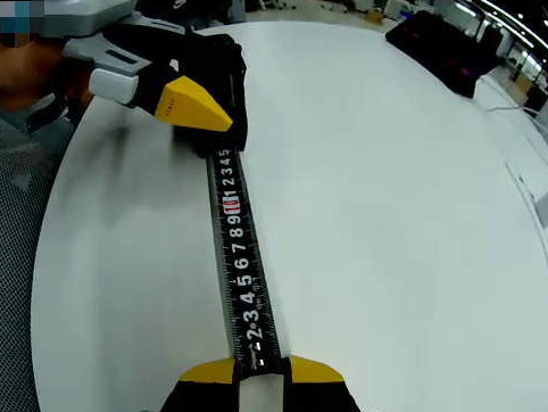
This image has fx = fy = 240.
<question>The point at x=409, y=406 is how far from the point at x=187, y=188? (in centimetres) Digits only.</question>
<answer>22.5</answer>
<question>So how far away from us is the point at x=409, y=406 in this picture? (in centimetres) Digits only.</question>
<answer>9.5</answer>
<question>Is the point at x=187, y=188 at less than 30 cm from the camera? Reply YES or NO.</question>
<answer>YES</answer>
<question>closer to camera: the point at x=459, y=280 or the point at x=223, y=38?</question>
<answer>point at x=459, y=280</answer>
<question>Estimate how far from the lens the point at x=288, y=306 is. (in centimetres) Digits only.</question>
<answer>13.3</answer>
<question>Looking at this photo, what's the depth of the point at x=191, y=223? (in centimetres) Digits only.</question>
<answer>16.0</answer>
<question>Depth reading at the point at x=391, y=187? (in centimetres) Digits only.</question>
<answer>17.8</answer>
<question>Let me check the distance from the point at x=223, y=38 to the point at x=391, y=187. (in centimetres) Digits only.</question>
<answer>18.4</answer>
